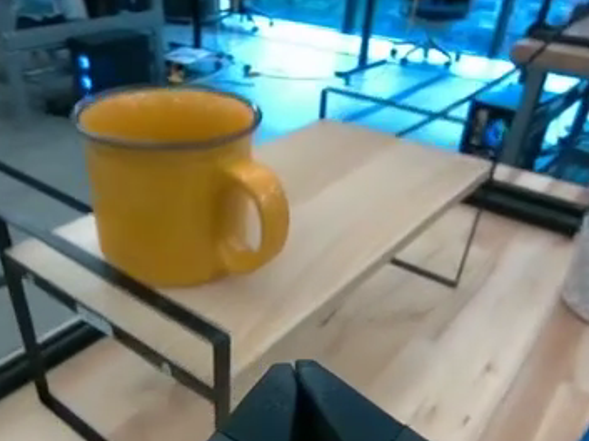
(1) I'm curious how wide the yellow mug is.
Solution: Roughly 104 millimeters.
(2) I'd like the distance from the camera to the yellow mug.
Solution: Its depth is about 286 millimeters.
